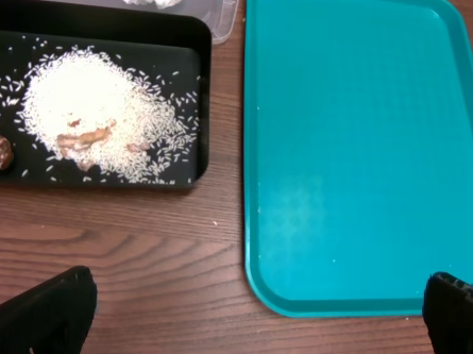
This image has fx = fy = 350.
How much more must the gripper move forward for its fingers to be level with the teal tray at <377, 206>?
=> Roughly 24.5 centimetres
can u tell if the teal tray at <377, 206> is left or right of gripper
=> Right
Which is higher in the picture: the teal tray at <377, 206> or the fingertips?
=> The teal tray at <377, 206>
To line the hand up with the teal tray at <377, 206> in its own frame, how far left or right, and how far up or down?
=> 12.6 centimetres to the right and 13.3 centimetres down
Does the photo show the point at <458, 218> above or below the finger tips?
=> Above
